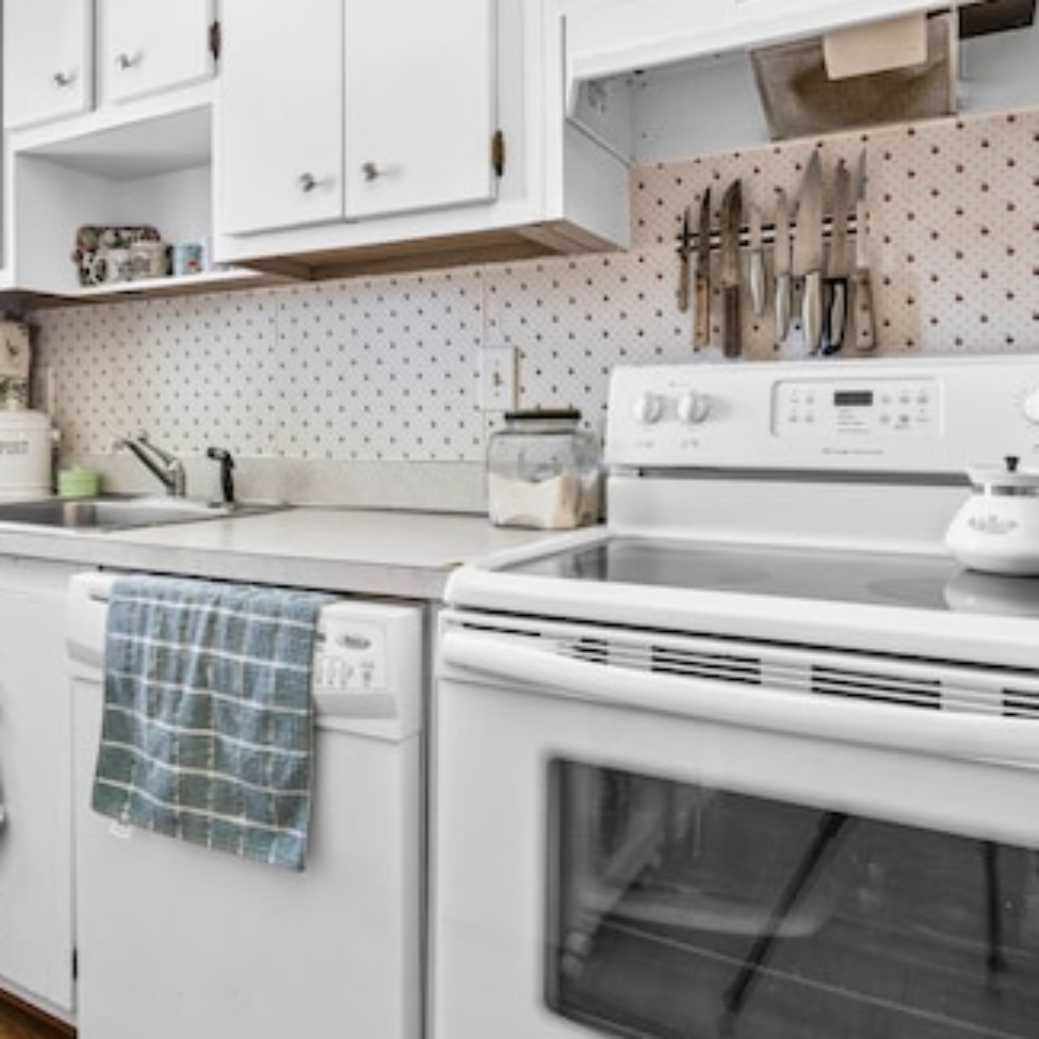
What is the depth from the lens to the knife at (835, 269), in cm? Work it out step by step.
Edges: (838, 160), (833, 354)
Actual span across the view ≈ 33.2 cm
Span in the image = √((838 − 833)² + (354 − 160)²) = 194 px
Focal length ≈ 960 px
Depth = focal length × actual span ÷ span in the image = 960 × 33.2 ÷ 194 = 164.3 cm
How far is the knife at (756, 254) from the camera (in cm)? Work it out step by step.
Edges: (753, 200), (762, 319)
Actual span across the view ≈ 21.4 cm
Span in the image = √((762 − 753)² + (319 − 200)²) = 119 px
Depth = focal length × actual span ÷ span in the image = 960 × 21.4 ÷ 119 = 172.6 cm
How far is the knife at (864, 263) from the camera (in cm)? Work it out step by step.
Edges: (859, 153), (867, 352)
Actual span across the view ≈ 34.1 cm
Span in the image = √((867 − 859)² + (352 − 153)²) = 199 px
Depth = focal length × actual span ÷ span in the image = 960 × 34.1 ÷ 199 = 164.5 cm
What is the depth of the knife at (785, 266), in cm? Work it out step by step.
Edges: (782, 189), (784, 343)
Actual span across the view ≈ 27.0 cm
Span in the image = √((784 − 782)² + (343 − 189)²) = 154 px
Depth = focal length × actual span ÷ span in the image = 960 × 27.0 ÷ 154 = 168.3 cm
